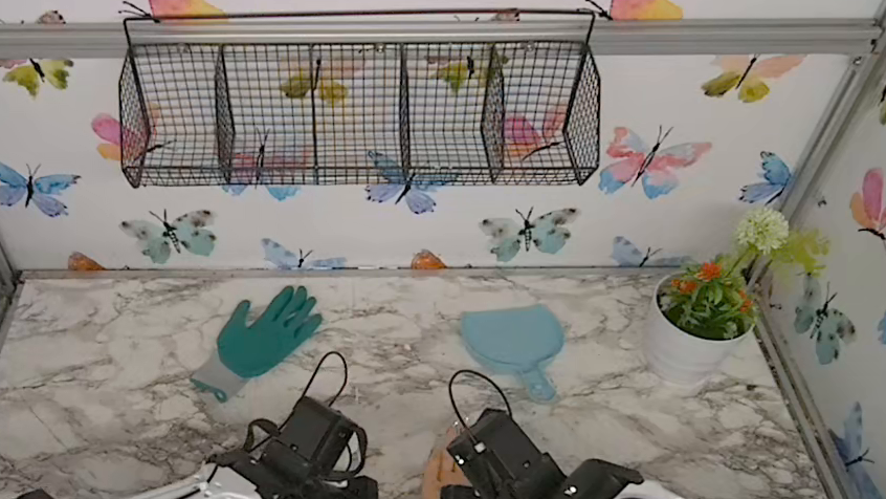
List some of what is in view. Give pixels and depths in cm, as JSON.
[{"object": "white plant pot", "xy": [702, 329], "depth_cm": 103.1}, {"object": "artificial green flowering plant", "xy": [695, 298], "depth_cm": 97.4}, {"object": "green grey work glove", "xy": [246, 349], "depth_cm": 113.5}]
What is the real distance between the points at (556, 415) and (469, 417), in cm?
12.0
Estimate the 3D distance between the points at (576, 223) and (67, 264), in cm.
79.9
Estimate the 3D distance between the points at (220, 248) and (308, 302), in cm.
18.0
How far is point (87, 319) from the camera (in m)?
1.18
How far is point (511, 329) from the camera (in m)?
1.16
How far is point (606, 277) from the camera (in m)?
1.23
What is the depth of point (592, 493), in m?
0.63
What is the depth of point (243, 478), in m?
0.67
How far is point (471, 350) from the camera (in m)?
1.12
